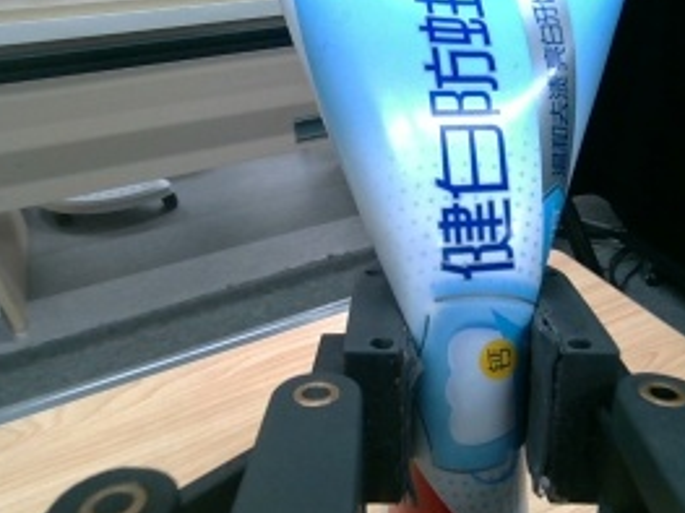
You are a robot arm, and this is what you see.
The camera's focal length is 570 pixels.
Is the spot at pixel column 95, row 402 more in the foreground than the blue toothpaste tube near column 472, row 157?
no

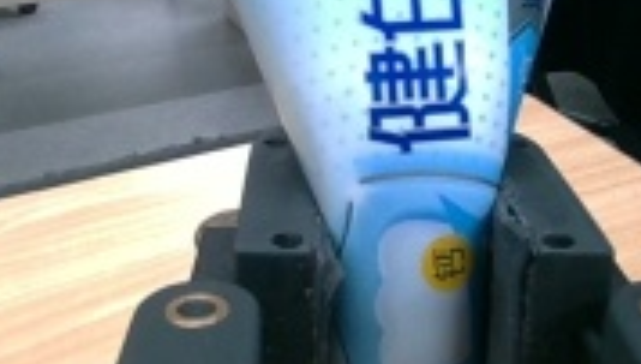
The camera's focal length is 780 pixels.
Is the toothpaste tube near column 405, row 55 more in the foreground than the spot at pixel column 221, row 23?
yes

